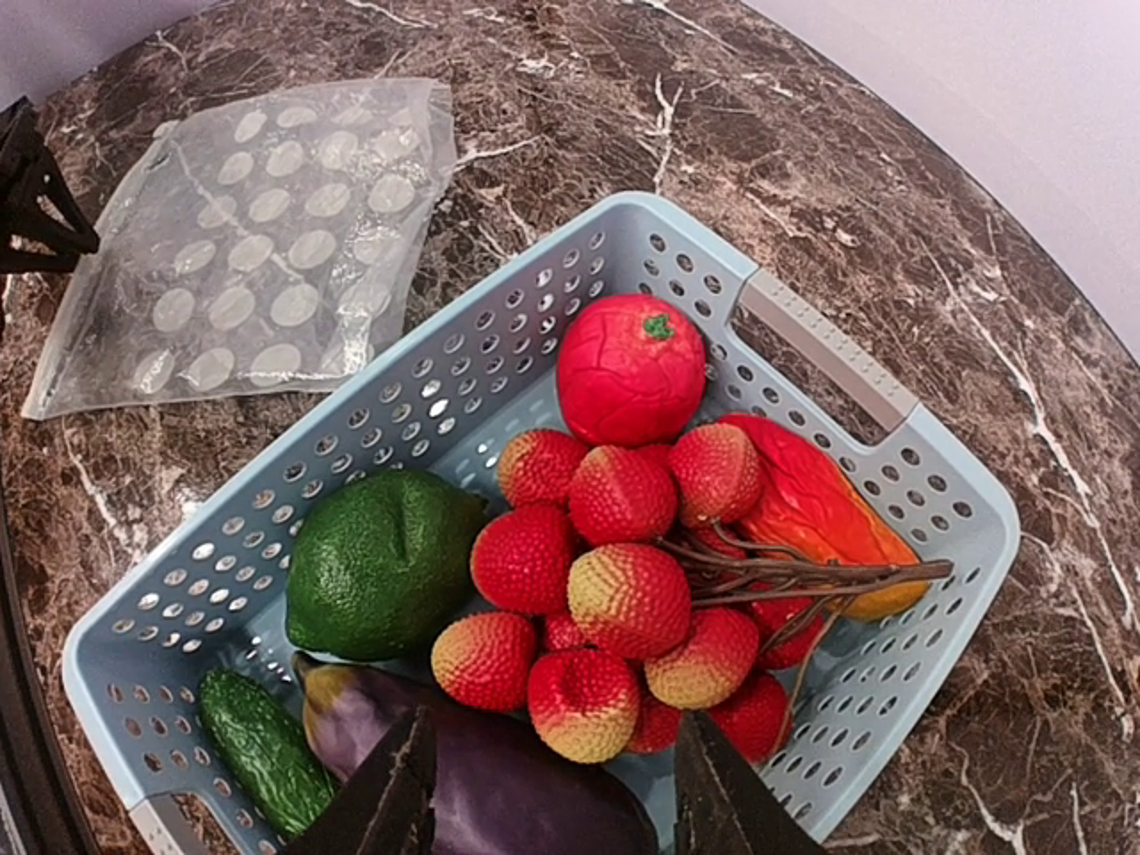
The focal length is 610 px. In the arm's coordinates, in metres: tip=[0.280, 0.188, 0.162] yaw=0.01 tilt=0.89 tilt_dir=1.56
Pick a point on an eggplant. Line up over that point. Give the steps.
Eggplant: pixel (508, 797)
Going straight down, the gripper lands at: (550, 720)
Gap right in the image ≈ -0.013 m
Gap up in the image ≈ -0.025 m
Image right, in the arm's axes = (cos(yaw), sin(yaw)) = (cos(0.01), sin(0.01)) = (1.000, 0.010)
Image up, in the arm's axes = (-sin(yaw), cos(yaw)) = (-0.010, 1.000)
Move = gap right * image right + gap up * image up = -0.013 * (1.000, 0.010) + (-0.025) * (-0.010, 1.000) = (-0.013, -0.025) m
Goal = tip + move = (0.280, 0.188) + (-0.013, -0.025) = (0.267, 0.163) m
Distance to move = sqrt((-0.013)^2 + (-0.025)^2) = 0.028 m
Lined up before moving (within 0.02 m)? 0.028 >= 0.02, so no
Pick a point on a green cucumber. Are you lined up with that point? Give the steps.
Green cucumber: pixel (259, 740)
Going straight down, the gripper lands at: (550, 720)
Gap right in the image ≈ -0.106 m
Gap up in the image ≈ -0.017 m
Image right, in the arm's axes = (cos(yaw), sin(yaw)) = (cos(0.01), sin(0.01)) = (1.000, 0.010)
Image up, in the arm's axes = (-sin(yaw), cos(yaw)) = (-0.010, 1.000)
Move = gap right * image right + gap up * image up = -0.106 * (1.000, 0.010) + (-0.017) * (-0.010, 1.000) = (-0.106, -0.018) m
Goal = tip + move = (0.280, 0.188) + (-0.106, -0.018) = (0.174, 0.170) m
Distance to move = sqrt((-0.106)^2 + (-0.018)^2) = 0.108 m
Lined up (within 0.02 m)? 0.108 >= 0.02, so no
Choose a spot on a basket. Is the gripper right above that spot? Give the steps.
Basket: pixel (453, 390)
Going straight down, the gripper lands at: (550, 720)
Gap right in the image ≈ -0.040 m
Gap up in the image ≈ 0.124 m
Image right, in the arm's axes = (cos(yaw), sin(yaw)) = (cos(0.01), sin(0.01)) = (1.000, 0.010)
Image up, in the arm's axes = (-sin(yaw), cos(yaw)) = (-0.010, 1.000)
Move = gap right * image right + gap up * image up = -0.040 * (1.000, 0.010) + 0.124 * (-0.010, 1.000) = (-0.041, 0.124) m
Goal = tip + move = (0.280, 0.188) + (-0.041, 0.124) = (0.239, 0.312) m
Distance to move = sqrt((-0.041)^2 + 0.124^2) = 0.131 m
Lined up (within 0.02 m)? 0.131 >= 0.02, so no
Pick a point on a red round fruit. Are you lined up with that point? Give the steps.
Red round fruit: pixel (631, 355)
Going straight down, the gripper lands at: (550, 720)
Gap right in the image ≈ 0.029 m
Gap up in the image ≈ 0.129 m
Image right, in the arm's axes = (cos(yaw), sin(yaw)) = (cos(0.01), sin(0.01)) = (1.000, 0.010)
Image up, in the arm's axes = (-sin(yaw), cos(yaw)) = (-0.010, 1.000)
Move = gap right * image right + gap up * image up = 0.029 * (1.000, 0.010) + 0.129 * (-0.010, 1.000) = (0.028, 0.129) m
Goal = tip + move = (0.280, 0.188) + (0.028, 0.129) = (0.308, 0.317) m
Distance to move = sqrt(0.028^2 + 0.129^2) = 0.132 m
Lined up (within 0.02 m)? 0.132 >= 0.02, so no
